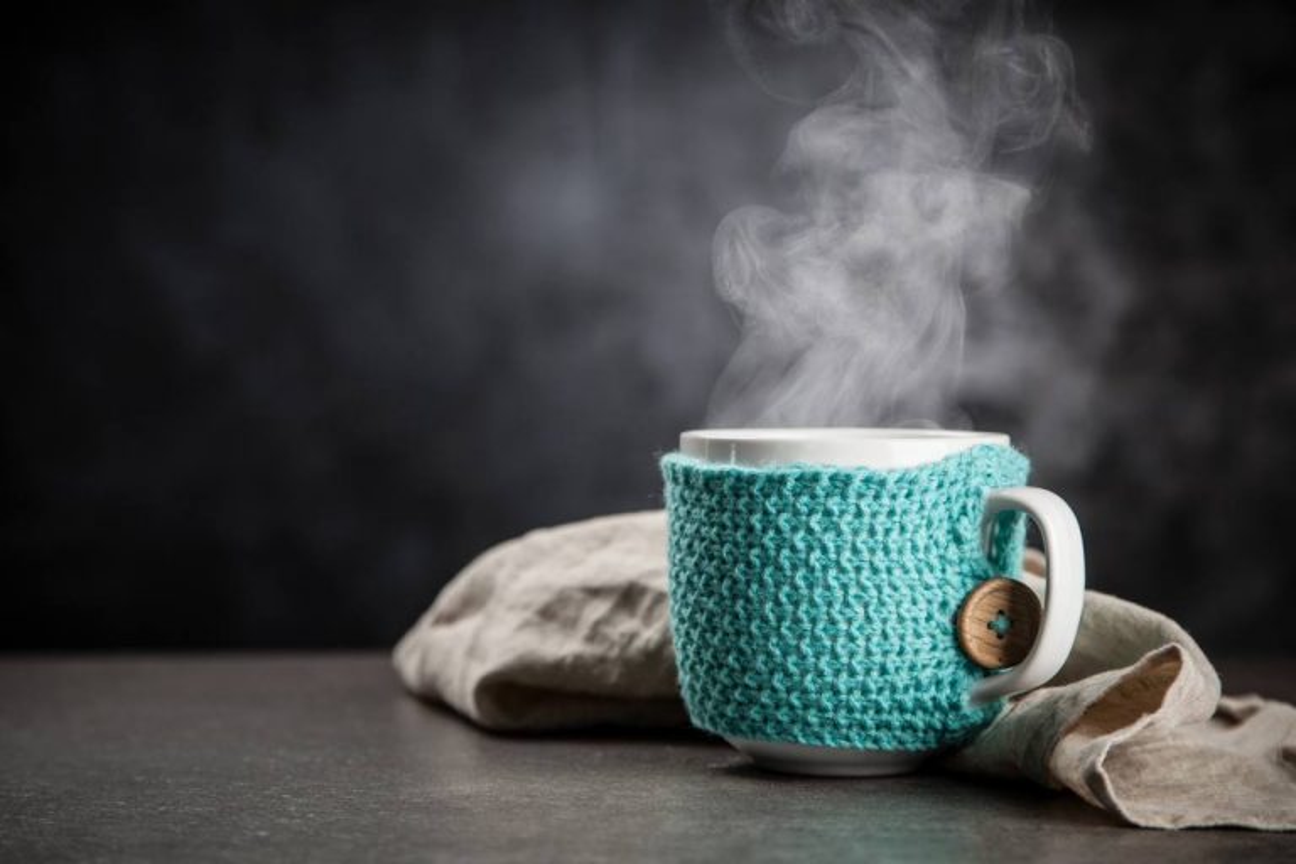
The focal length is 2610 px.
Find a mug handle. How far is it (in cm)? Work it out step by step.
Location: (1053, 589)
Endpoints: (1033, 689), (1050, 493)
Size in the image = √((1050 − 1033)² + (689 − 493)²) = 197 px
True size ≈ 5.3 cm
Depth = focal length × true size ÷ size in the image = 2610 × 5.3 ÷ 197 = 70.2 cm
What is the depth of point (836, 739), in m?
0.707
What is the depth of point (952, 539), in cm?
70.8
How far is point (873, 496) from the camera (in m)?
0.700
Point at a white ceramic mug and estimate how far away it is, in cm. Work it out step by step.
Location: (998, 500)
Endpoints: (788, 429), (1035, 685)
Size in the image = √((1035 − 788)² + (685 − 429)²) = 356 px
True size ≈ 9.6 cm
Depth = focal length × true size ÷ size in the image = 2610 × 9.6 ÷ 356 = 70.4 cm
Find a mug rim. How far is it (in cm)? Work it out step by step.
Location: (832, 444)
Endpoints: (680, 448), (1008, 444)
Size in the image = √((1008 − 680)² + (448 − 444)²) = 328 px
True size ≈ 8.9 cm
Depth = focal length × true size ÷ size in the image = 2610 × 8.9 ÷ 328 = 70.8 cm
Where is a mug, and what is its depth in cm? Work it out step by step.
Location: (861, 591)
Endpoints: (672, 588), (1080, 594)
Size in the image = √((1080 − 672)² + (594 − 588)²) = 408 px
True size ≈ 11.0 cm
Depth = focal length × true size ÷ size in the image = 2610 × 11.0 ÷ 408 = 70.4 cm
